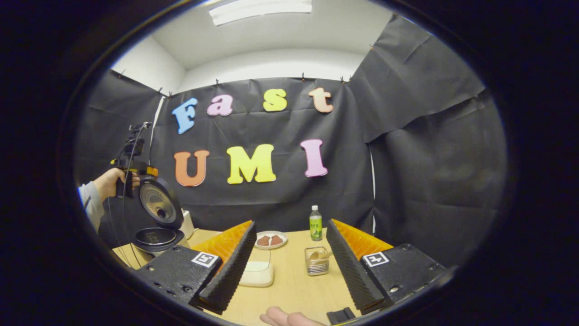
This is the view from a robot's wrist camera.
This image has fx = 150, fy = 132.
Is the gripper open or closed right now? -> The gripper is open, with a wide gap between its two fingers.
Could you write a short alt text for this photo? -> A fisheye view of a gripper over a table with a bottle and other items, in front of a dark backdrop with colorful letters.
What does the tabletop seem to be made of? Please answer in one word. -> Wood
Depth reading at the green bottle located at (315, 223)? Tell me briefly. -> Estimated at 666 mm.
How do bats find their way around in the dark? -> Many bats use echolocation, making high-pitched calls and listening for the echoes.
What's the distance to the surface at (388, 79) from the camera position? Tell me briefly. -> 577 mm from the camera.
